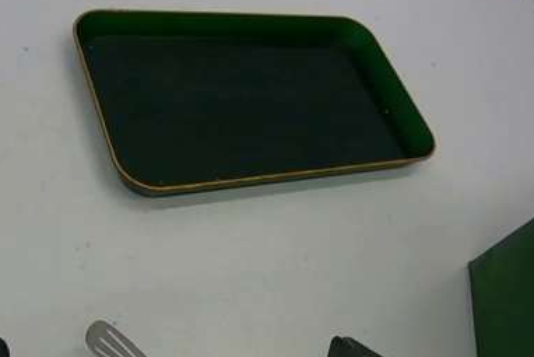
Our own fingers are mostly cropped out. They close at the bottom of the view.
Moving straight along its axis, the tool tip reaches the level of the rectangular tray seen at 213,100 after 33.2 centimetres.
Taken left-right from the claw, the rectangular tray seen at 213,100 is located 1.8 centimetres right.
